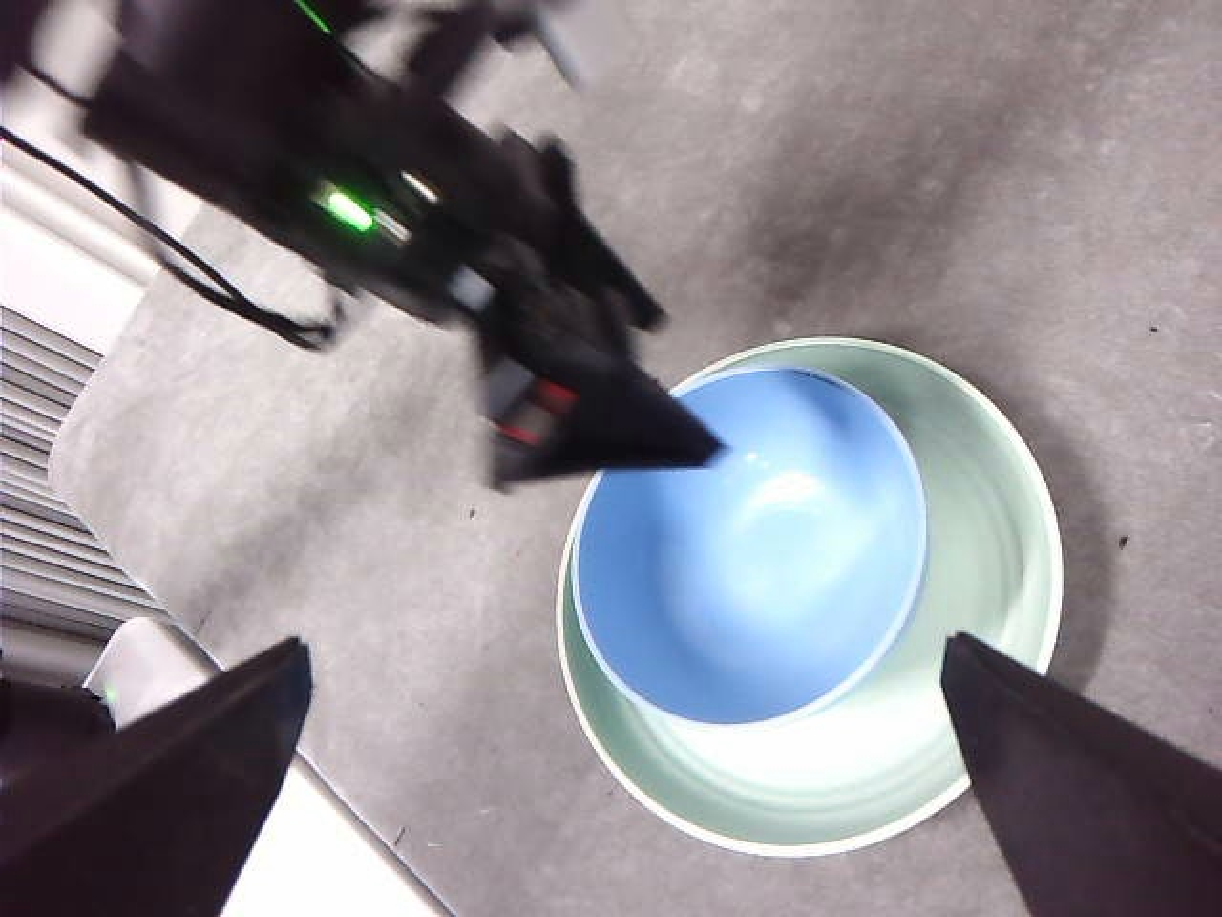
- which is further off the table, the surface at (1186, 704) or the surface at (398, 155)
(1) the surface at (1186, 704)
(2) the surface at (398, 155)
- (2)
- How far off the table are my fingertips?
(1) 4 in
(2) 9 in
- (2)
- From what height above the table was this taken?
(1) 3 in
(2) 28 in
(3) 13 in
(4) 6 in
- (3)
